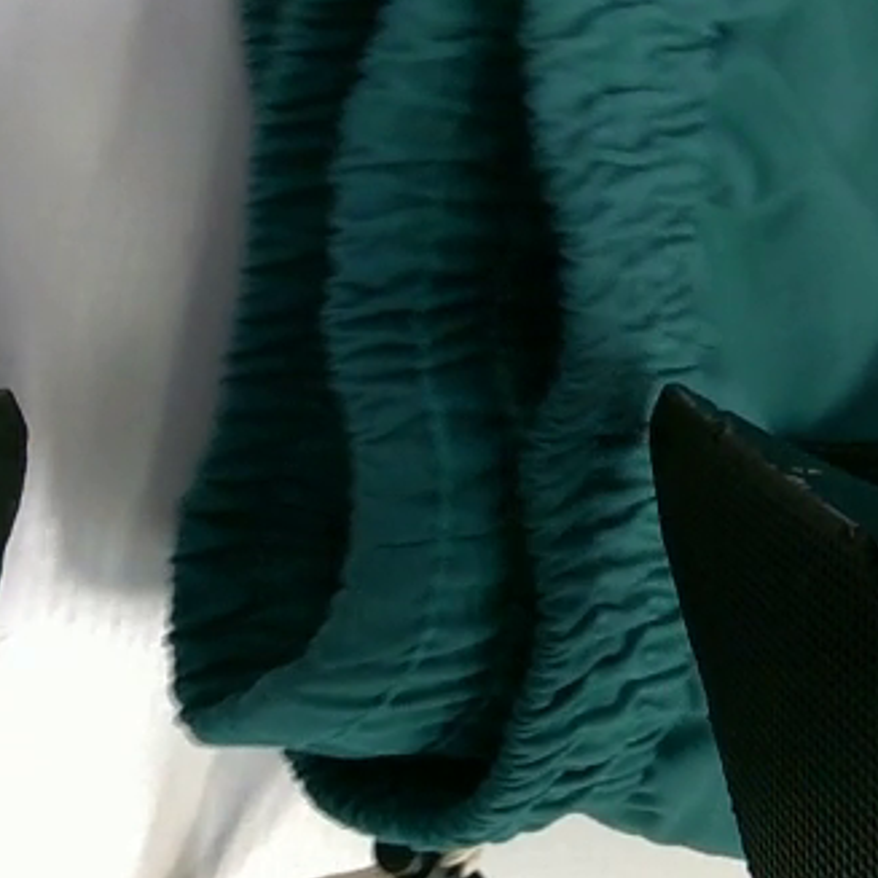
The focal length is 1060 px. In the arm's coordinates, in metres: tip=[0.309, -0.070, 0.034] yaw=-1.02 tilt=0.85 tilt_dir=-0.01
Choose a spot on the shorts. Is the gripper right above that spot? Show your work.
Shorts: pixel (608, 173)
Spot straight below the gripper: (317, 412)
Offset right in the image ≈ 0.025 m
Offset up in the image ≈ 0.034 m
Image right, in the arm's axes = (cos(yaw), sin(yaw)) = (cos(-1.02), sin(-1.02)) = (0.523, -0.852)
Image up, in the arm's axes = (-sin(yaw), cos(yaw)) = (0.852, 0.523)
Move = offset right × image right + offset up × image up = 0.025 × (0.523, -0.852) + 0.034 × (0.852, 0.523) = (0.042, -0.004) m
Goal = tip + move = (0.309, -0.070) + (0.042, -0.004) = (0.351, -0.074) m
Distance to move = √(0.042² + (-0.004)²) = 0.042 m
Lined up (within 0.02 m)? 0.042 ≥ 0.02, so no
